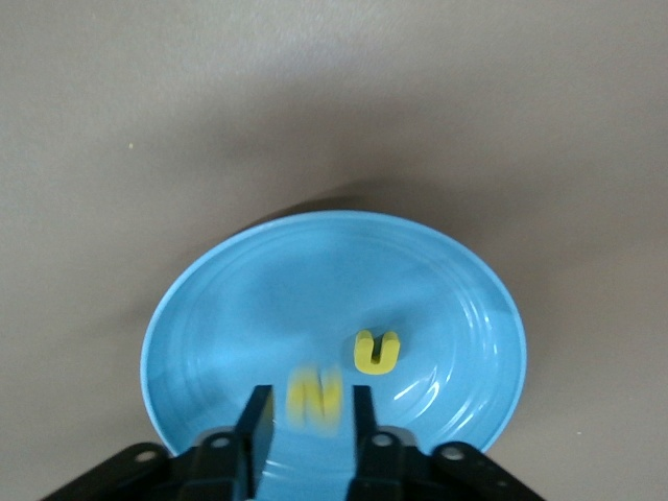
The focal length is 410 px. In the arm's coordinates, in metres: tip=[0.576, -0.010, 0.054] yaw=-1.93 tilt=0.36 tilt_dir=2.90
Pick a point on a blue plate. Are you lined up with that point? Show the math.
Blue plate: at (277, 302)
Where the gripper would land: (312, 328)
Offset right in the image ≈ -0.017 m
Offset up in the image ≈ 0.017 m
Image right, in the arm's axes = (cos(yaw), sin(yaw)) = (cos(-1.93), sin(-1.93)) = (-0.352, -0.936)
Image up, in the arm's axes = (-sin(yaw), cos(yaw)) = (0.936, -0.352)
Move = offset right × image right + offset up × image up = -0.017 × (-0.352, -0.936) + 0.017 × (0.936, -0.352) = (0.022, 0.010) m
Goal = tip + move = (0.576, -0.010) + (0.022, 0.010) = (0.598, 0.000) m
Distance to move = √(0.022² + 0.010²) = 0.024 m
Lined up (within 0.02 m)? 0.024 ≥ 0.02, so no
